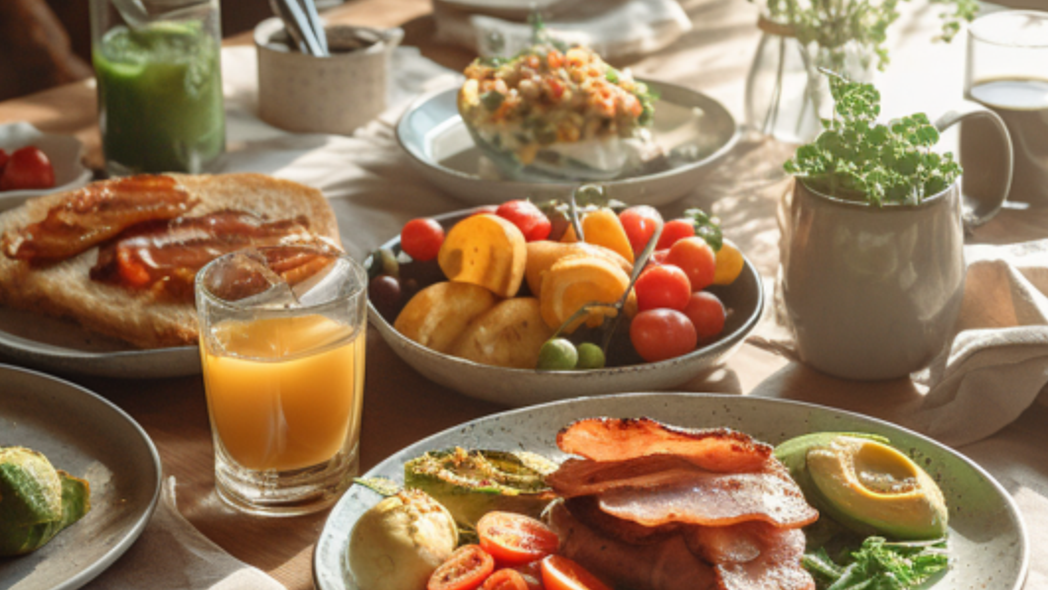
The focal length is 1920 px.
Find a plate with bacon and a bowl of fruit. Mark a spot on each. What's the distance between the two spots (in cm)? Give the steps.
Plate with bacon: at (666, 571), depth ≈ 68.4 cm
Bowl of fruit: at (565, 298), depth ≈ 84.6 cm
Gap across the image ≈ 11.1 cm
Depth gap = 84.6 - 68.4 = 16.2 cm
Straight-line distance = √(gap across the image² + depth gap²) = √(11.1² + 16.2²) = 19.6 cm
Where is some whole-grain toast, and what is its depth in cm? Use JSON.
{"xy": [123, 302], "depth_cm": 90.0}
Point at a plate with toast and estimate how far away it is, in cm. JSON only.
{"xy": [113, 269], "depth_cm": 92.1}
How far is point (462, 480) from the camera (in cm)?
73.8
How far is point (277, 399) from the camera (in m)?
0.755
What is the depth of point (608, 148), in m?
1.038
